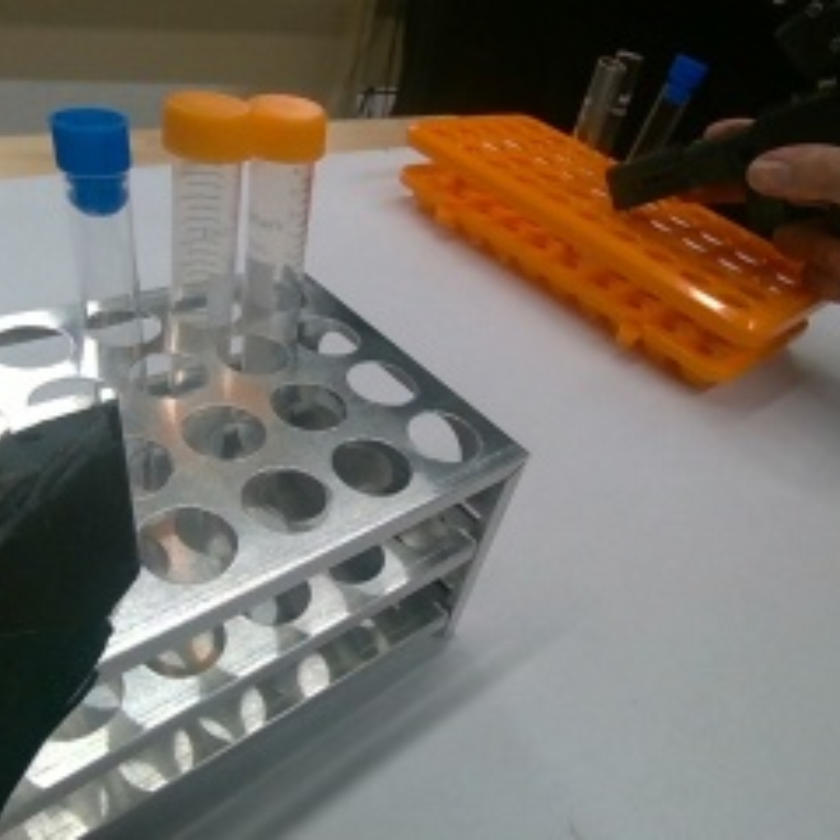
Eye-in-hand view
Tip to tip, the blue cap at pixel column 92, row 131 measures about 21 millimeters.
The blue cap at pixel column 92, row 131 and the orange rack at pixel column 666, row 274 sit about 290 millimeters from each other.
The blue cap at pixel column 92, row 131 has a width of 14 millimeters.
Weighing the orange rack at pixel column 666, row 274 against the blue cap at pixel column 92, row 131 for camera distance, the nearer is the blue cap.
